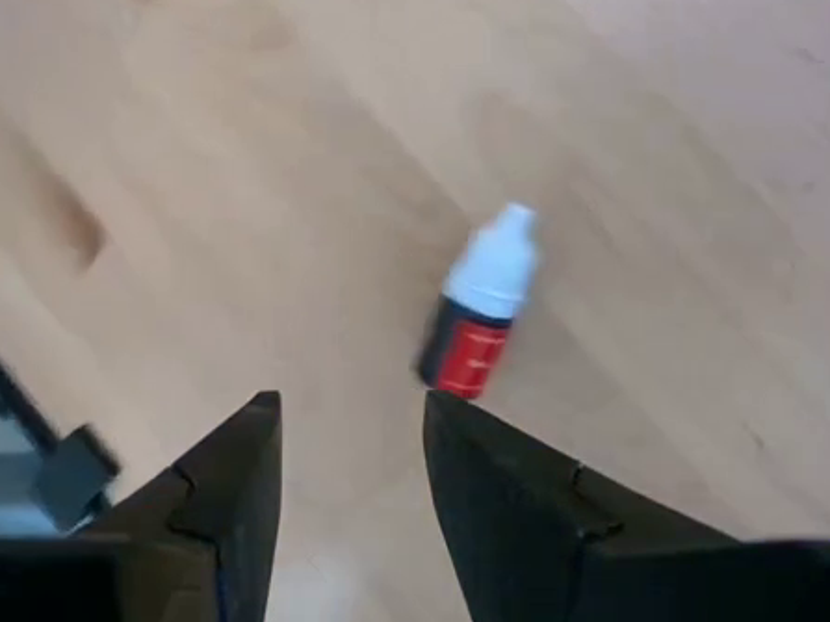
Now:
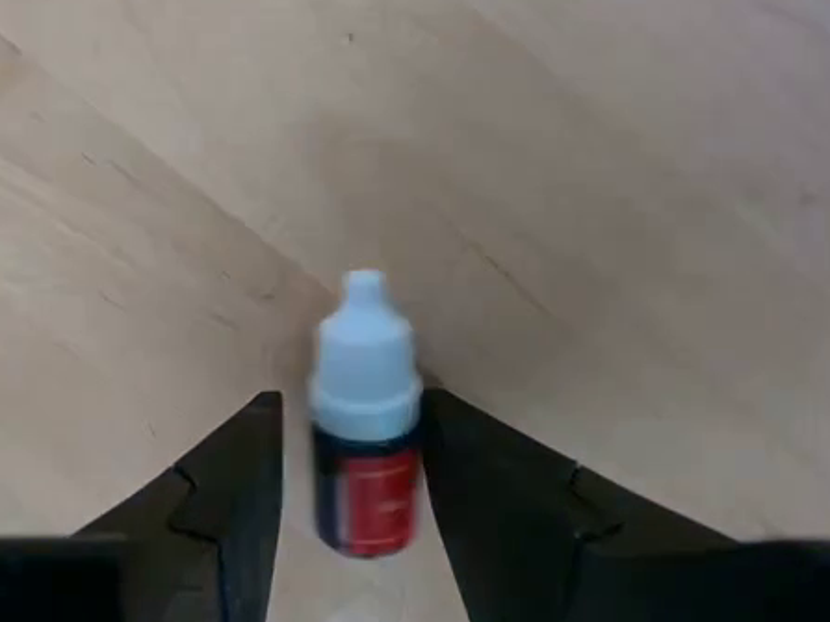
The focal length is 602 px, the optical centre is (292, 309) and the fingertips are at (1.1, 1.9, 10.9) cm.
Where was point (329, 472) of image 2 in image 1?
[444, 328]
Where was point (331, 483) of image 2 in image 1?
[442, 335]
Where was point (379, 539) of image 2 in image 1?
[461, 384]
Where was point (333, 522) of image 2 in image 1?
[433, 362]
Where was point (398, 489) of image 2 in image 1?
[487, 354]
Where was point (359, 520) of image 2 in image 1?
[452, 366]
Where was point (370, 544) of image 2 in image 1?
[452, 386]
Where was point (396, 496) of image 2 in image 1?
[484, 359]
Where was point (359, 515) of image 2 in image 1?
[453, 363]
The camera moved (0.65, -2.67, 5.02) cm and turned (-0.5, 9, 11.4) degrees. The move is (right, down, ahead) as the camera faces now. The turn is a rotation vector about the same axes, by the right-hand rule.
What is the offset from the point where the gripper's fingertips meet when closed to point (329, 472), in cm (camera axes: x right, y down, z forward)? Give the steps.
Match in image 1: (444, 328)
Lens distortion: small
Corrected for the turn = (444, 328) rotated by (0.5, -9, -11.4) degrees = (347, 302)
Parallax in y = 302 - 472 = -170 px
Pixels from centre = 302 - 309 = -7 px
Depth = (focal length · move down - pixels from centre · move ahead) / parallax = (602 · (-2.67) - (-7) · 5.02) / (-170) = (-1607.34 - (-35.14)) / (-170) = -1572.2 / (-170) = 9.2 cm
Right of the camera = (x - centre x) · depth / focal length = (329 - 292) · 9.2 / 602 = 0.6 cm
Down from the camera = (y - centre y) · depth / focal length = (472 - 309) · 9.2 / 602 = 2.5 cm
From the fingertips = (right, down, depth) - fingertips = (0.6, 2.5, 9.2) - (1.1, 1.9, 10.9) = (-0.5, 0.6, -1.7) cm
Between the fingers? yes
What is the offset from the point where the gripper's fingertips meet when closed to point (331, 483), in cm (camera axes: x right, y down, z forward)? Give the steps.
Match in image 1: (442, 335)
Lens distortion: small
Corrected for the turn = (442, 335) rotated by (0.5, -9, -11.4) degrees = (347, 309)
Parallax in y = 309 - 483 = -174 px
Pixels from centre = 309 - 309 = 0 px
Depth = (focal length · move down - pixels from centre · move ahead) / parallax = (602 · (-2.67) - 0 · 5.02) / (-174) = (-1607.34 - 0) / (-174) = -1607.34 / (-174) = 9.2 cm
Right of the camera = (x - centre x) · depth / focal length = (331 - 292) · 9.2 / 602 = 0.6 cm
Down from the camera = (y - centre y) · depth / focal length = (483 - 309) · 9.2 / 602 = 2.7 cm
From the fingertips = (right, down, depth) - fingertips = (0.6, 2.7, 9.2) - (1.1, 1.9, 10.9) = (-0.5, 0.8, -1.7) cm
Between the fingers? yes
